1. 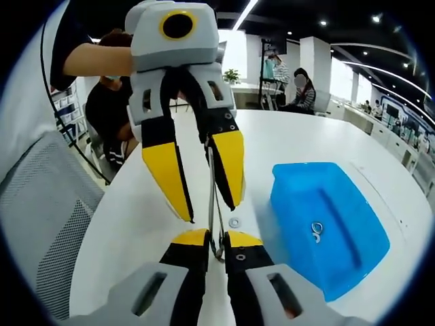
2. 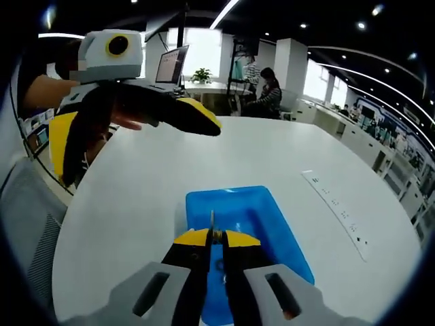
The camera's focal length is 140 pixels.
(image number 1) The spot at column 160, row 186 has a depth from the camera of 7 cm.
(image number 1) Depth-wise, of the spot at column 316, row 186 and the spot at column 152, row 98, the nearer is the spot at column 152, row 98.
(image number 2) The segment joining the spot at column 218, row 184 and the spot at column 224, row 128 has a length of 30 cm.
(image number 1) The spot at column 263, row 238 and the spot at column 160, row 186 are 13 cm apart.
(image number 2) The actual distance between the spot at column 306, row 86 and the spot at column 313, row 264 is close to 533 cm.
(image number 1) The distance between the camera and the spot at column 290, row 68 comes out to 328 cm.
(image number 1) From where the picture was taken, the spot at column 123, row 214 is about 17 cm away.
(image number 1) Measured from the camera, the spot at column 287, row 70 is 157 cm away.
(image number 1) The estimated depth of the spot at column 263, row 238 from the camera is 14 cm.
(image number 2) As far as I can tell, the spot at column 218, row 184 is 28 cm from the camera.
